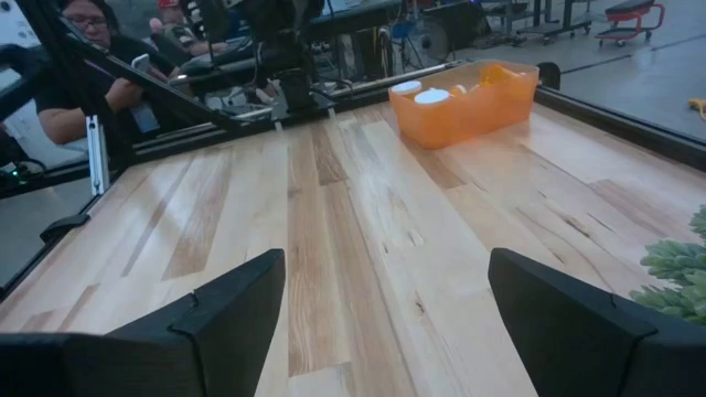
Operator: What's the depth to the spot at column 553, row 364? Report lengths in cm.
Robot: 7.6
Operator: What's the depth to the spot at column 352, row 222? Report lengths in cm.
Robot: 38.3
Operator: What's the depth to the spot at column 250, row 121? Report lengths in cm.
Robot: 71.4
